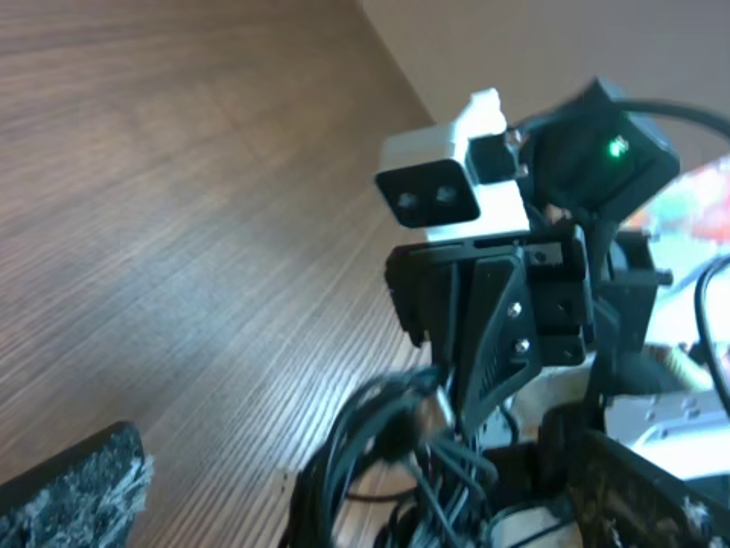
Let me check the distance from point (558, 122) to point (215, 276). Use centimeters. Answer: 25.8
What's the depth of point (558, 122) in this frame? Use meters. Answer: 0.228
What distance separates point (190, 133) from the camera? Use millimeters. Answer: 407
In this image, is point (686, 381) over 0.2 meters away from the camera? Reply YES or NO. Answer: YES
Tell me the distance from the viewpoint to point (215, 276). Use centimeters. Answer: 37.0
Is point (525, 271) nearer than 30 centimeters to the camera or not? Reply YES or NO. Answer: YES
